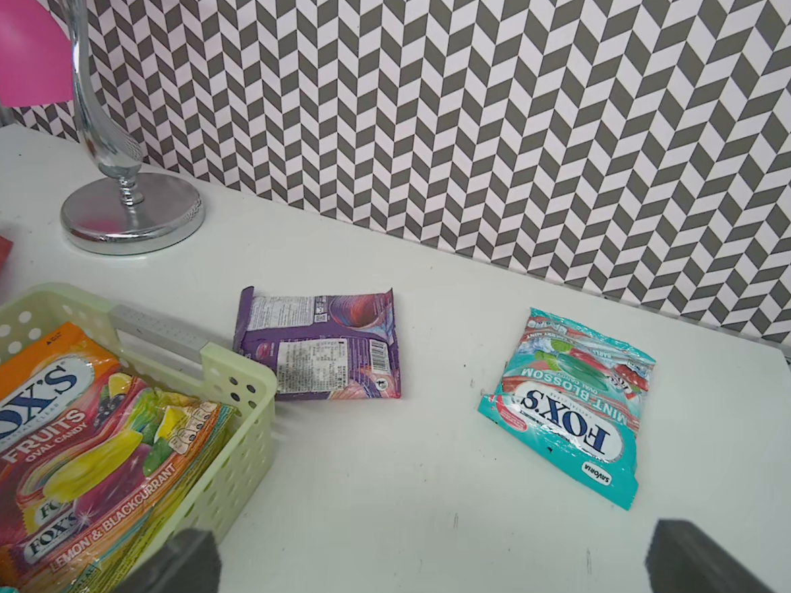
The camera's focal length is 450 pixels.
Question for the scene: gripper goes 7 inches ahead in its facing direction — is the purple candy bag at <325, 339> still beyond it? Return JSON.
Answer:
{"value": true}
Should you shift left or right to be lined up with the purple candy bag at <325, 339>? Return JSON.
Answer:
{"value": "left"}
